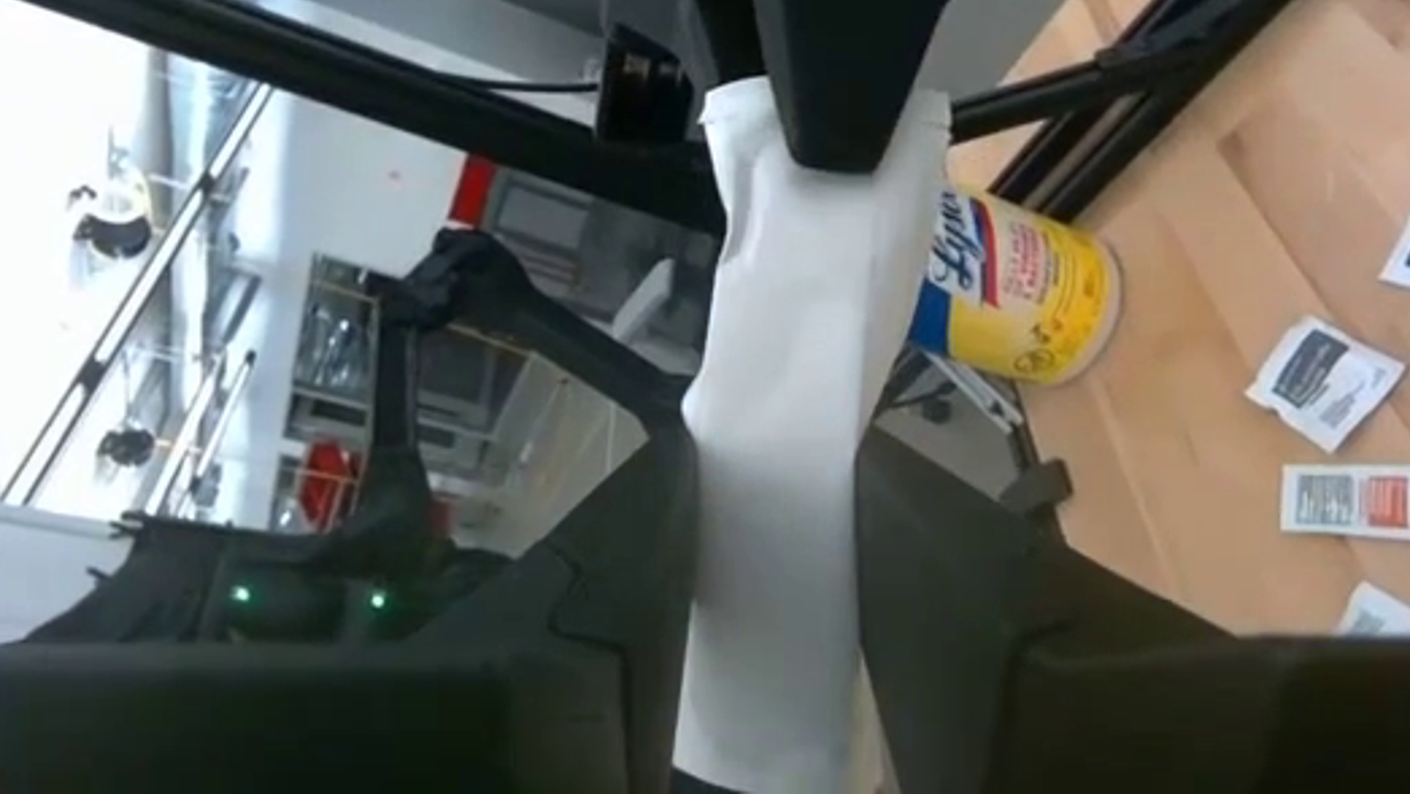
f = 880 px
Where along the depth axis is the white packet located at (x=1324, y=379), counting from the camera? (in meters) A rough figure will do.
About 0.41 m
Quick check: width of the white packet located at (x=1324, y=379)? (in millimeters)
About 53 mm
